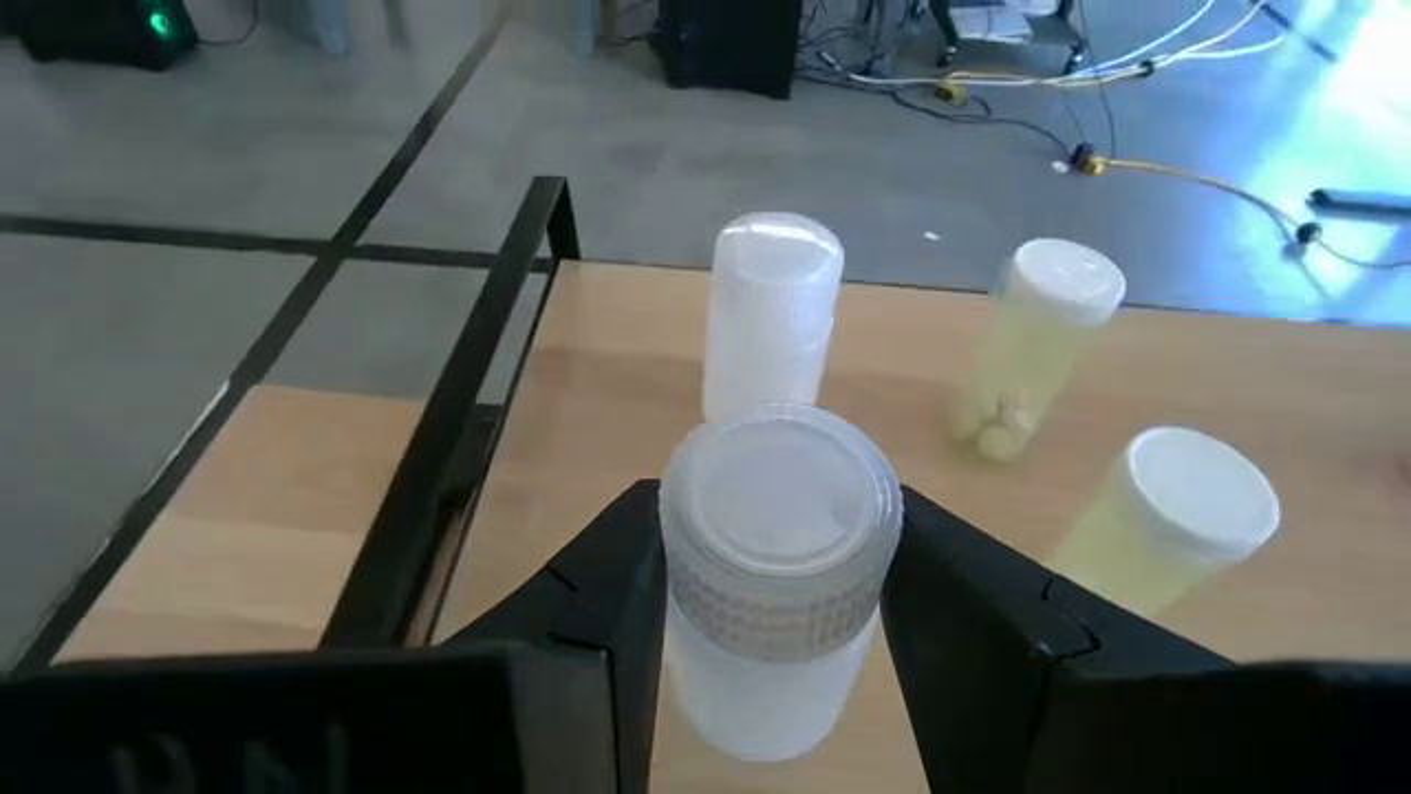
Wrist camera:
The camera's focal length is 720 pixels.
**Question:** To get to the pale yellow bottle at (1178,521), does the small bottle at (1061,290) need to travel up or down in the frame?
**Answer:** down

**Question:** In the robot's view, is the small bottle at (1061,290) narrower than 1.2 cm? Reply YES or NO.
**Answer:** NO

